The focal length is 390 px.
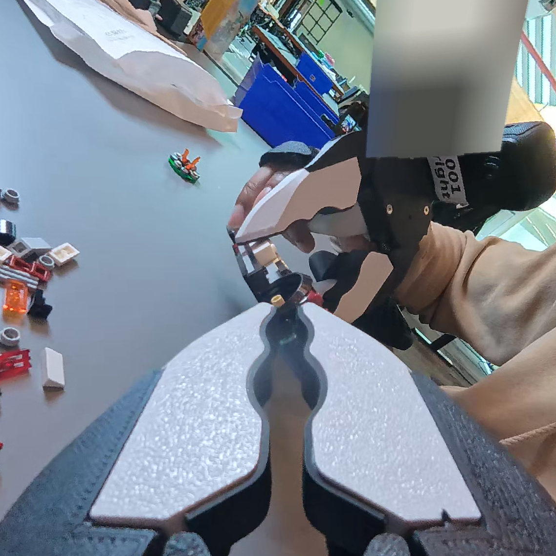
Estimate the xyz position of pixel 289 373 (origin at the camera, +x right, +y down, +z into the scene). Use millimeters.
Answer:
(10, 76, 291)

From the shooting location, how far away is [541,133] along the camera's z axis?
8.28 inches

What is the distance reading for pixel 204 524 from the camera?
0.199ft

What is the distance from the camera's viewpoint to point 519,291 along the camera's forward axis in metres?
0.394

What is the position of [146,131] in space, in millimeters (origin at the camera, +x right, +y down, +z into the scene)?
(-128, -137, 420)

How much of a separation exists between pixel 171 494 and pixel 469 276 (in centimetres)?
44.6

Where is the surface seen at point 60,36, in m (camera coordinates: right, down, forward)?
(-0.190, -0.205, 0.390)

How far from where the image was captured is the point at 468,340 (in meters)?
0.426

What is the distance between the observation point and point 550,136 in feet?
0.696

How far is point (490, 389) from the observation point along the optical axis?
13.00 inches

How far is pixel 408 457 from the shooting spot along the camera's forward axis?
0.069m

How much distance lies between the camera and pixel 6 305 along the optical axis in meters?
0.172

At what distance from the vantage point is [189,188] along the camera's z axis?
1.301 feet
